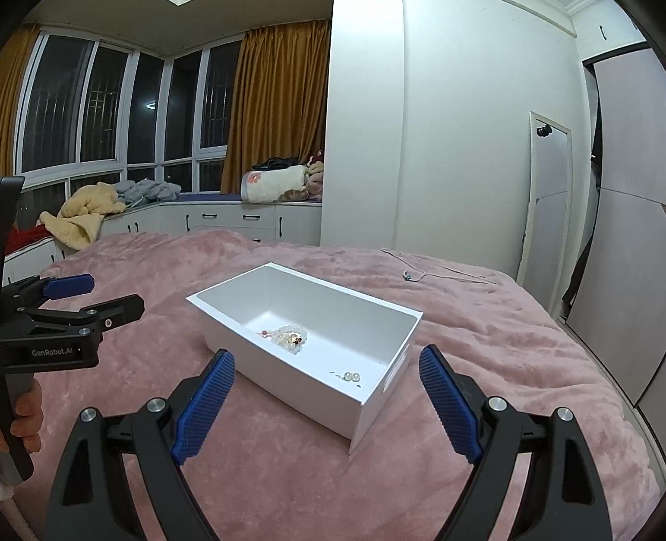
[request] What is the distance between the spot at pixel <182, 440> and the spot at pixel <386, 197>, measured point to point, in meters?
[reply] About 1.3 metres apart.
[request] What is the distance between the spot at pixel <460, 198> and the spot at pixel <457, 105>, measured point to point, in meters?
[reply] About 0.5 metres apart.
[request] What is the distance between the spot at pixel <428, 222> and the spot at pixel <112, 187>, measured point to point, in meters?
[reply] About 2.2 metres apart.
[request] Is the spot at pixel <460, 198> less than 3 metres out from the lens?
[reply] yes
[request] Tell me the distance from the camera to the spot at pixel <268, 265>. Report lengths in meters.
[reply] Estimated at 0.5 metres.
